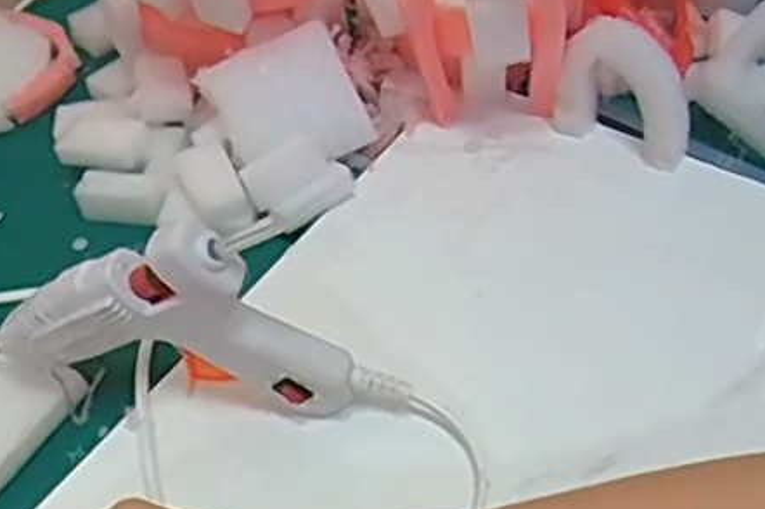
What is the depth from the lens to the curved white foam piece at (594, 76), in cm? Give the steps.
Edge pixels: (645, 30), (645, 163)
True size parallel to the image plane ≈ 7.1 cm
Size in the image = 163 − 30 = 133 px
Focal length ≈ 970 px
Distance from the camera = focal length × true size / size in the image = 970 × 7.1 / 133 = 51.8 cm
